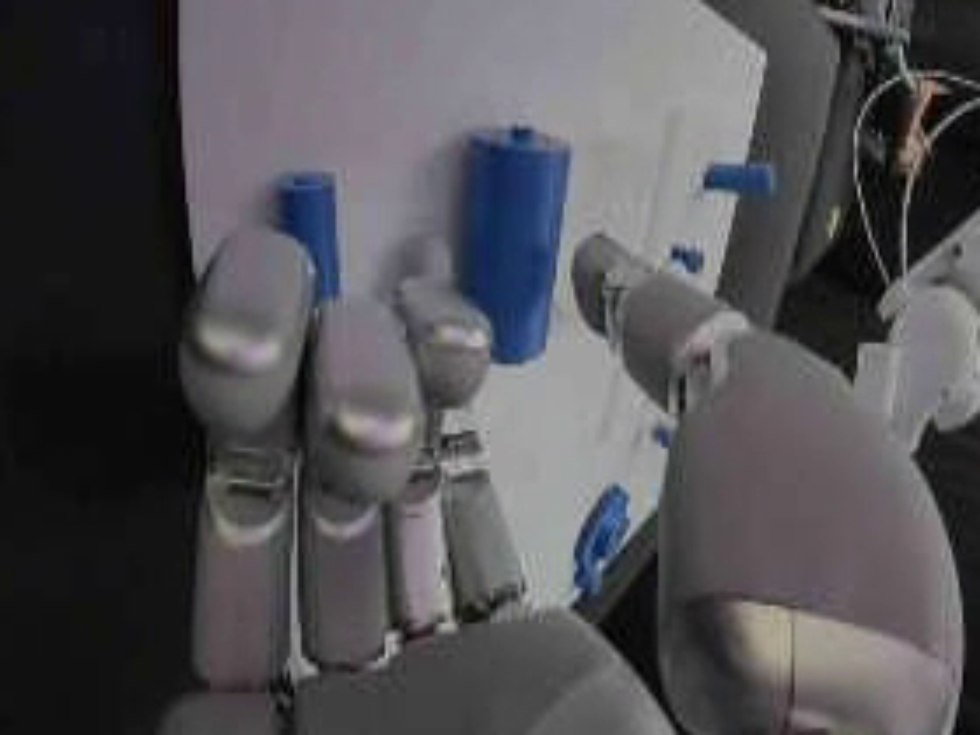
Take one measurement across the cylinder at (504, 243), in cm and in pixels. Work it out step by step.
Actual size: about 3.1 cm
Edges: (463, 240), (558, 248)
Size in the image = sqrt((558 - 463)^2 + (248 - 240)^2) = 95 px
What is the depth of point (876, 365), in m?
0.330
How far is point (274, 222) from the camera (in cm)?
11.1
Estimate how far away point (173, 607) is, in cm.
12.0
